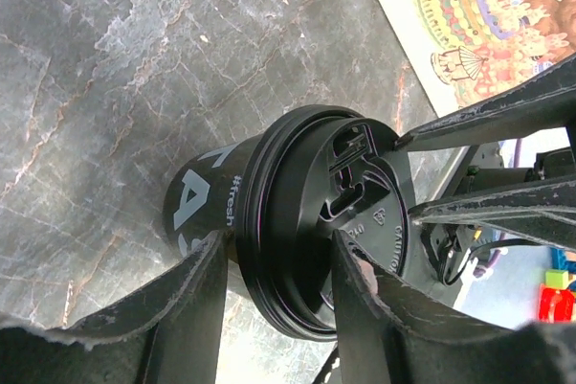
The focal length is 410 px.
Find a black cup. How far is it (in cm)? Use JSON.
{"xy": [314, 178], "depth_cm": 13.2}
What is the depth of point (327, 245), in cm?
13.8
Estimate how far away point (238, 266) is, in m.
0.13
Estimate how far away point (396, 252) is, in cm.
16.3
